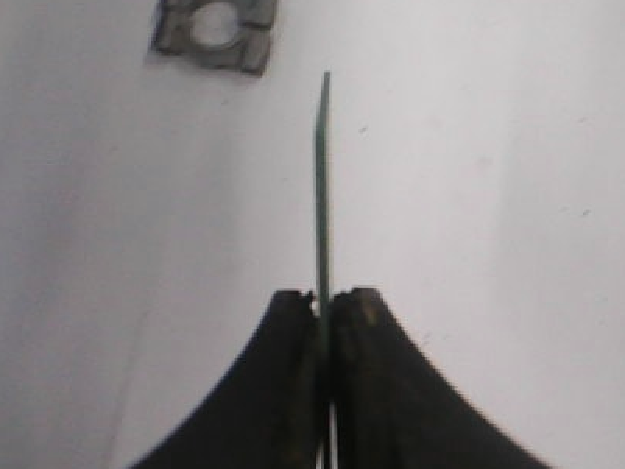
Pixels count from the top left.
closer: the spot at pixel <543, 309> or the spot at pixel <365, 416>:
The spot at pixel <365, 416>.
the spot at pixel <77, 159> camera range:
13.4 inches.
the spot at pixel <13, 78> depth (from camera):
13.7 inches.
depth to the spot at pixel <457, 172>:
13.3 inches.
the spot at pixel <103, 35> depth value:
13.8 inches.
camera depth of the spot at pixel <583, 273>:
12.9 inches.
